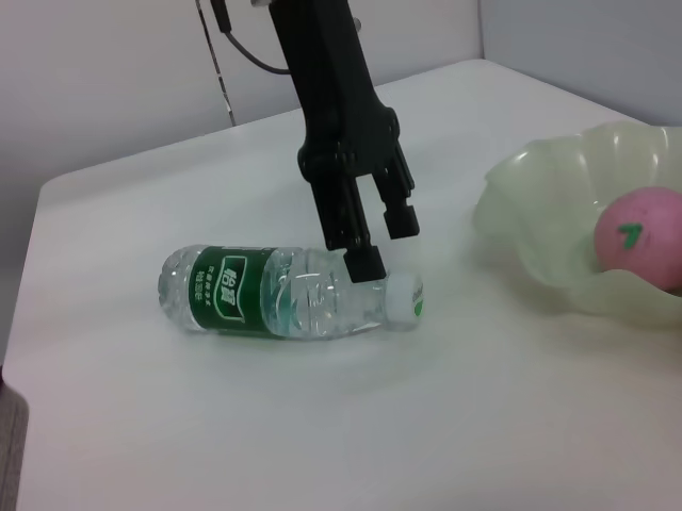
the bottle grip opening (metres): 0.058
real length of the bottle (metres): 0.181
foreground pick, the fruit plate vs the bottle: bottle
